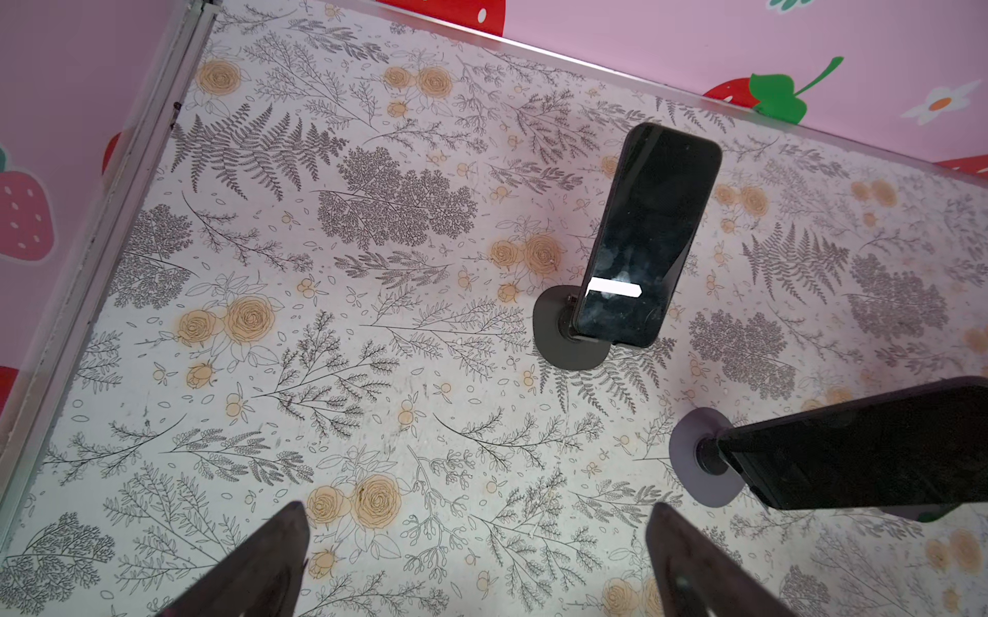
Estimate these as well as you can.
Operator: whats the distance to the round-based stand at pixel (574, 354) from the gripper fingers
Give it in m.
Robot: about 0.253 metres
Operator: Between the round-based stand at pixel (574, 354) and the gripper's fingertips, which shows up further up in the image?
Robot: the round-based stand at pixel (574, 354)
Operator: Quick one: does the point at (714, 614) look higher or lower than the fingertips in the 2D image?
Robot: lower
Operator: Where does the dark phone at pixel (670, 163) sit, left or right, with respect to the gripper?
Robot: right
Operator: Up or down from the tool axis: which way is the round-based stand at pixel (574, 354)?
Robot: down
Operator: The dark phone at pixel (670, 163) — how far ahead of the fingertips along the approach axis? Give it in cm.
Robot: about 19.4 centimetres
